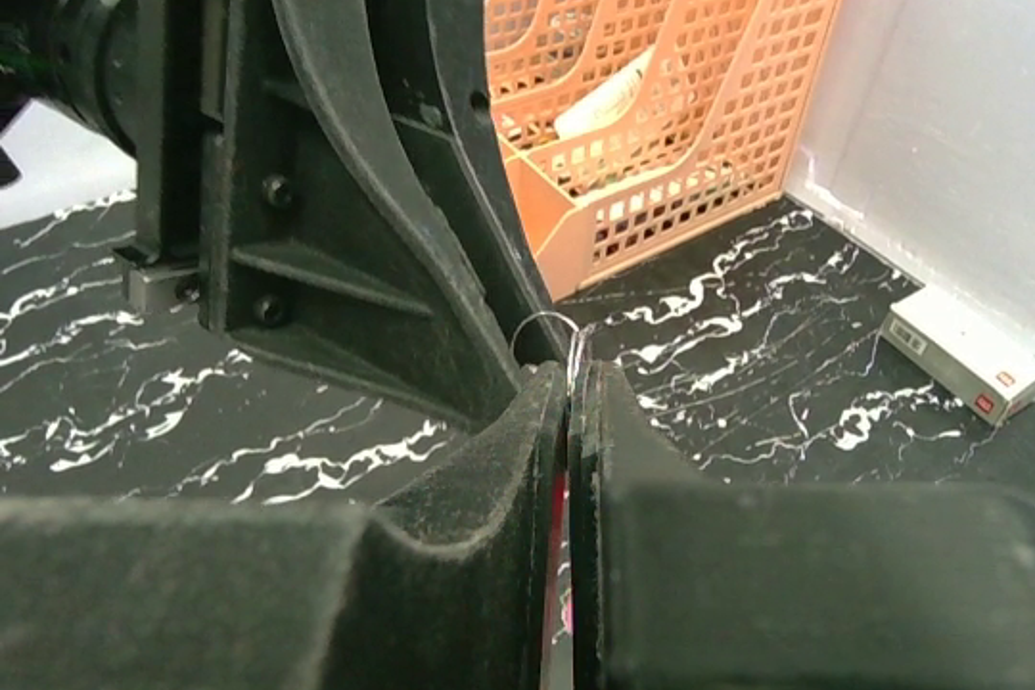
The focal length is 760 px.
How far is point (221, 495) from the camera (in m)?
0.47
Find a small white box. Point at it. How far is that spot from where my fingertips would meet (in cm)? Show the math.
Where the fingertips would meet: at (573, 374), depth ≈ 14.9 cm
Small white box: at (968, 357), depth ≈ 56.6 cm
Forward = object depth - fingertip depth = 56.6 - 14.9 = 41.7 cm
Right of the fingertips ≈ 27.5 cm
Down from the fingertips ≈ 3.5 cm
Total distance = √(forward² + right² + down²) = √(41.7² + 27.5² + 3.5²) = 50.1 cm
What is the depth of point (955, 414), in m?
0.57
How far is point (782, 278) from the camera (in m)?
0.66
